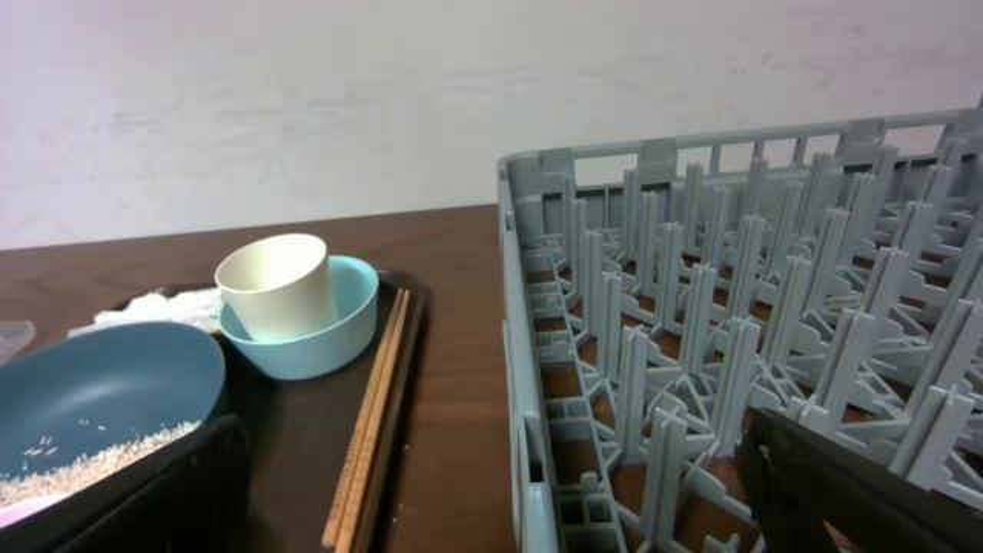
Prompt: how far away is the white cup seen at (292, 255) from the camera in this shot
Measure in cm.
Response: The camera is 36.5 centimetres from the white cup seen at (292, 255).

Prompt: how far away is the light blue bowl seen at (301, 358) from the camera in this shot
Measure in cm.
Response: The camera is 34.5 centimetres from the light blue bowl seen at (301, 358).

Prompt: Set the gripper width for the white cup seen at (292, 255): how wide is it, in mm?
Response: 66 millimetres wide.

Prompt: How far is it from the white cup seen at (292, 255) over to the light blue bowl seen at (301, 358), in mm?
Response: About 76 millimetres, straight-line.

